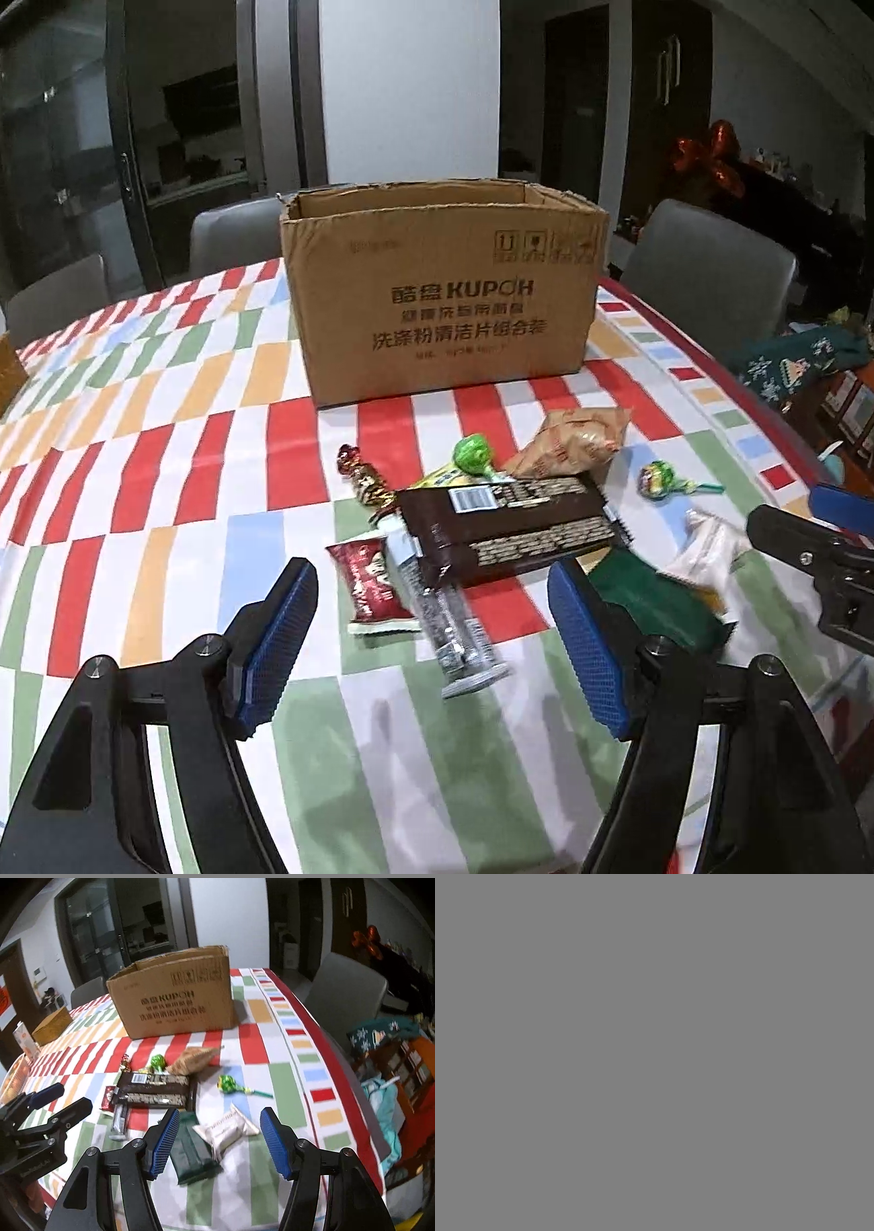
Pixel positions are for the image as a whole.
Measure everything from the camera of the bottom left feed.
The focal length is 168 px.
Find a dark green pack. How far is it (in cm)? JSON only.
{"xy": [191, 1149], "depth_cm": 17.2}
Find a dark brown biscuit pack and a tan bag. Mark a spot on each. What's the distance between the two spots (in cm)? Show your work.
Dark brown biscuit pack: pixel (155, 1092), depth ~ 22.0 cm
Tan bag: pixel (192, 1060), depth ~ 22.7 cm
Difference in the image plane ~ 6.9 cm
Depth difference = 22.7 - 22.0 = 0.7 cm
Total distance = sqrt(difference in the image plane**2 + depth difference**2) = sqrt(6.9**2 + 0.7**2) = 6.9 cm
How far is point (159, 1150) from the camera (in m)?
0.073
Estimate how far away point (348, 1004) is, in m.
0.491
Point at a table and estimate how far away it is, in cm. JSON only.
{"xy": [253, 1047], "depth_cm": 29.0}
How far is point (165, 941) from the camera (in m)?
2.709
